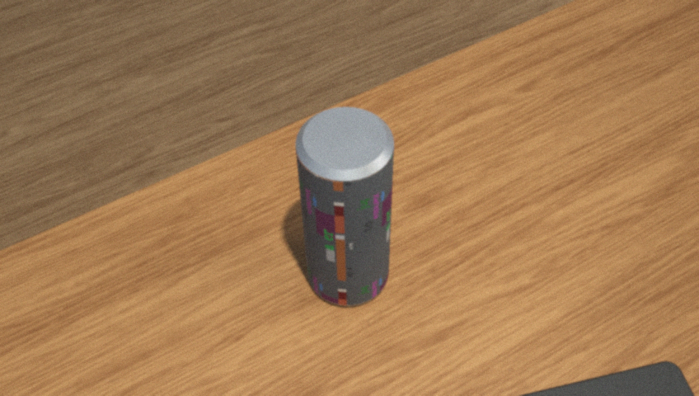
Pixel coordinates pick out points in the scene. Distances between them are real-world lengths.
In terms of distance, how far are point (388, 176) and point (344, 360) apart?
0.128 m

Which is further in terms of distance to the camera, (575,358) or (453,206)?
(453,206)

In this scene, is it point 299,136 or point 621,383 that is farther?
point 621,383

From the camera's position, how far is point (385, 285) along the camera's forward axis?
1.818ft

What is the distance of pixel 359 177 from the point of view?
44.6 centimetres

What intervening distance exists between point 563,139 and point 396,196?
135 millimetres

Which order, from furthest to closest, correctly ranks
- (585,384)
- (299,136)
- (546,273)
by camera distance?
(546,273) > (585,384) > (299,136)

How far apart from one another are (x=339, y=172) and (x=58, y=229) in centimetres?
24.5

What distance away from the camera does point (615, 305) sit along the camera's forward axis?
547 millimetres

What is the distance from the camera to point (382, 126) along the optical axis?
463 millimetres

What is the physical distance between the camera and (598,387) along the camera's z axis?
1.641ft

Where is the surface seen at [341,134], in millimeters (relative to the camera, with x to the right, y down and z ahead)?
(-4, -34, 460)

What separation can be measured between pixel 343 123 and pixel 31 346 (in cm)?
24.6

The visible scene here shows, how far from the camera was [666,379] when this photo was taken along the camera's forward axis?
0.503 m

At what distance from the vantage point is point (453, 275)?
563mm

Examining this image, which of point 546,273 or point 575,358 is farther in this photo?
point 546,273

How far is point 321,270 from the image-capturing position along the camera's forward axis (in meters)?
0.522

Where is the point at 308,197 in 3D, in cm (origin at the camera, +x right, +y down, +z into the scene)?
(-2.2, 0.0, 47.2)

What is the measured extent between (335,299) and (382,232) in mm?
67

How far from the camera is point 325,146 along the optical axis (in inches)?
17.92

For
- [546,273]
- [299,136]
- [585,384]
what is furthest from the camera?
[546,273]

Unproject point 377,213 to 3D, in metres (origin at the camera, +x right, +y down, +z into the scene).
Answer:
(0.015, 0.009, 0.479)

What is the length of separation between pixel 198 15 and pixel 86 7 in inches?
9.61
